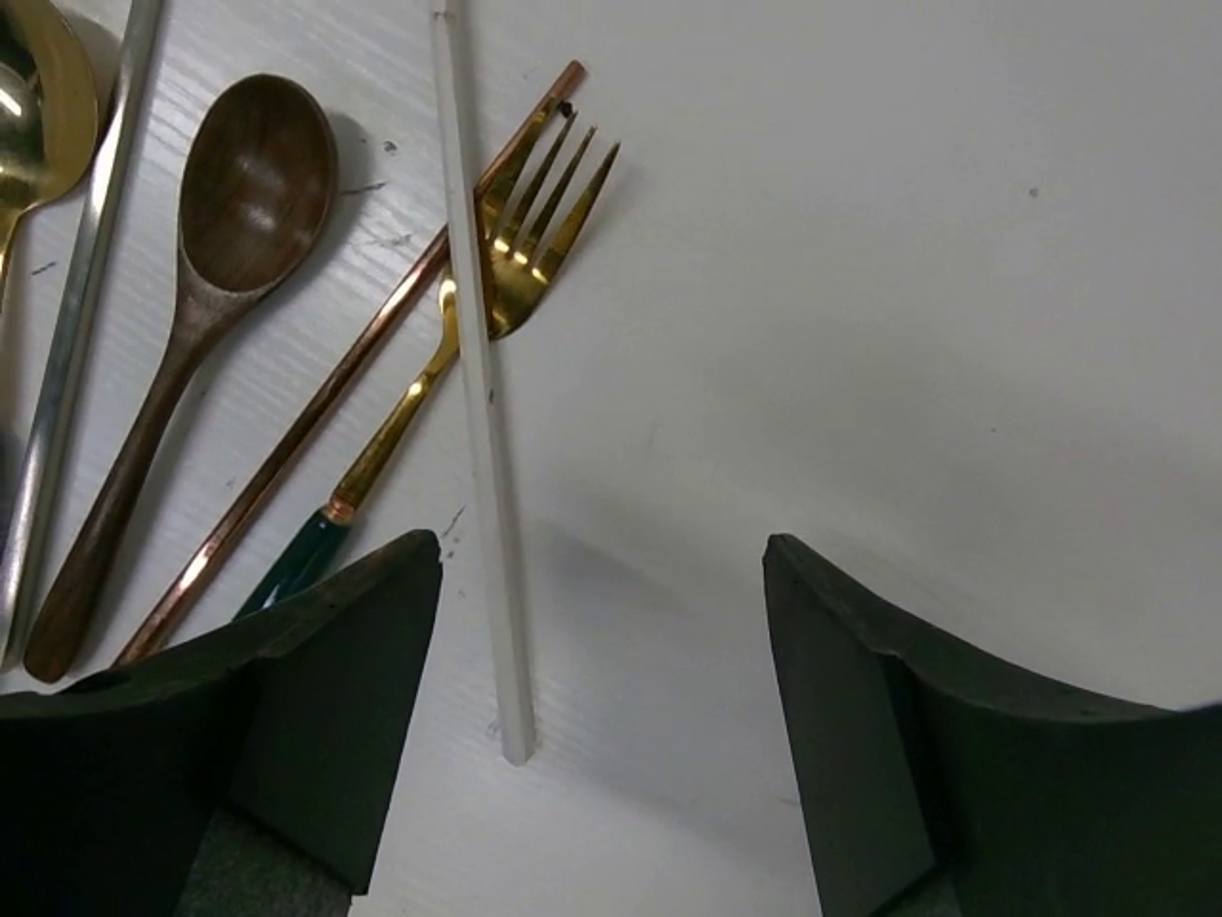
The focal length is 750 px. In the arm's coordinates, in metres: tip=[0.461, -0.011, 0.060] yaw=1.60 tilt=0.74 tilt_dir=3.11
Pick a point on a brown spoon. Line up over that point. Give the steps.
Brown spoon: pixel (260, 176)
Going straight down, the gripper lands at: (597, 504)
Gap right in the picture ~ -0.074 m
Gap up in the picture ~ 0.077 m
Picture right, in the arm's axes = (cos(yaw), sin(yaw)) = (cos(1.60), sin(1.60)) = (-0.029, 1.000)
Picture up, in the arm's axes = (-sin(yaw), cos(yaw)) = (-1.000, -0.029)
Move = gap right * picture right + gap up * picture up = -0.074 * (-0.029, 1.000) + 0.077 * (-1.000, -0.029) = (-0.075, -0.076) m
Target = tip + move = (0.461, -0.011) + (-0.075, -0.076) = (0.386, -0.087) m
Length of the move = sqrt((-0.075)**2 + (-0.076)**2) = 0.107 m
Lined up before moving (within 0.02 m)? 0.107 >= 0.02, so no
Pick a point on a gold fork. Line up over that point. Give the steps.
Gold fork: pixel (524, 268)
Going straight down, the gripper lands at: (597, 504)
Gap right in the picture ~ -0.018 m
Gap up in the picture ~ 0.059 m
Picture right, in the arm's axes = (cos(yaw), sin(yaw)) = (cos(1.60), sin(1.60)) = (-0.029, 1.000)
Picture up, in the arm's axes = (-sin(yaw), cos(yaw)) = (-1.000, -0.029)
Move = gap right * picture right + gap up * picture up = -0.018 * (-0.029, 1.000) + 0.059 * (-1.000, -0.029) = (-0.058, -0.020) m
Target = tip + move = (0.461, -0.011) + (-0.058, -0.020) = (0.403, -0.031) m
Length of the move = sqrt((-0.058)**2 + (-0.020)**2) = 0.061 m
Lined up before moving (within 0.02 m)? 0.061 >= 0.02, so no
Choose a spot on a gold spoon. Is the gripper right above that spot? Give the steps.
Gold spoon: pixel (48, 90)
Going straight down, the gripper lands at: (597, 504)
Gap right in the picture ~ -0.119 m
Gap up in the picture ~ 0.096 m
Picture right, in the arm's axes = (cos(yaw), sin(yaw)) = (cos(1.60), sin(1.60)) = (-0.029, 1.000)
Picture up, in the arm's axes = (-sin(yaw), cos(yaw)) = (-1.000, -0.029)
Move = gap right * picture right + gap up * picture up = -0.119 * (-0.029, 1.000) + 0.096 * (-1.000, -0.029) = (-0.093, -0.122) m
Target = tip + move = (0.461, -0.011) + (-0.093, -0.122) = (0.368, -0.133) m
Length of the move = sqrt((-0.093)**2 + (-0.122)**2) = 0.153 m
Lined up (within 0.02 m)? 0.153 >= 0.02, so no
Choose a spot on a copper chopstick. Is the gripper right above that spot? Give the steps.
Copper chopstick: pixel (210, 558)
Going straight down, the gripper lands at: (597, 504)
Gap right in the picture ~ -0.099 m
Gap up in the picture ~ -0.013 m
Picture right, in the arm's axes = (cos(yaw), sin(yaw)) = (cos(1.60), sin(1.60)) = (-0.029, 1.000)
Picture up, in the arm's axes = (-sin(yaw), cos(yaw)) = (-1.000, -0.029)
Move = gap right * picture right + gap up * picture up = -0.099 * (-0.029, 1.000) + (-0.013) * (-1.000, -0.029) = (0.016, -0.099) m
Target = tip + move = (0.461, -0.011) + (0.016, -0.099) = (0.477, -0.110) m
Length of the move = sqrt(0.016**2 + (-0.099)**2) = 0.100 m
Lined up (within 0.02 m)? 0.100 >= 0.02, so no
